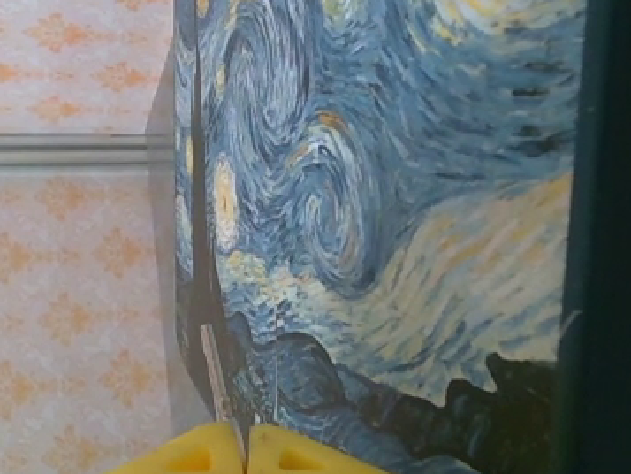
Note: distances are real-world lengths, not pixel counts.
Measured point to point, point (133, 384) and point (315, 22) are 0.678 metres apart.
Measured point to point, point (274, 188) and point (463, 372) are 0.063 metres apart.
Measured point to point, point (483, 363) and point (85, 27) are 0.578 metres apart.
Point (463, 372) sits 0.085 metres from the camera.
